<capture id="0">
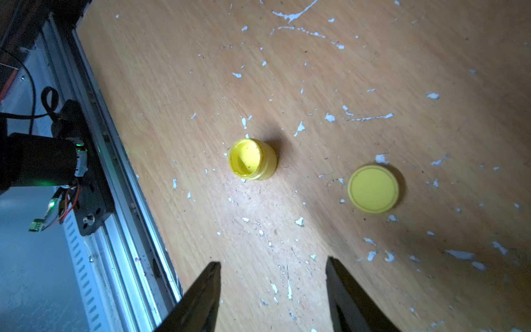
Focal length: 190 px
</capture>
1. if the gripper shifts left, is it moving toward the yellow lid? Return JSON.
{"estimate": false}
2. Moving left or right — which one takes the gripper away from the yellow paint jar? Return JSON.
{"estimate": "right"}
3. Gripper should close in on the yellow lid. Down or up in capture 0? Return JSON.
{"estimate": "up"}
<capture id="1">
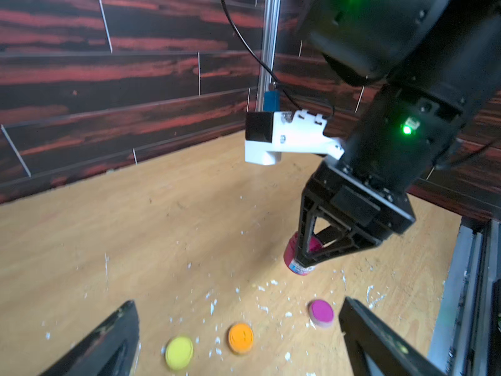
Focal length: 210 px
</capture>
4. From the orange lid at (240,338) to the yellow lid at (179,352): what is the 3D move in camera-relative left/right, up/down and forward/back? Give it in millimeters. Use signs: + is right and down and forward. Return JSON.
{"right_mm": -74, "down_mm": 6, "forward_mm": -16}
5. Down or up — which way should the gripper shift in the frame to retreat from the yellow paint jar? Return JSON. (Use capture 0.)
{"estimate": "down"}
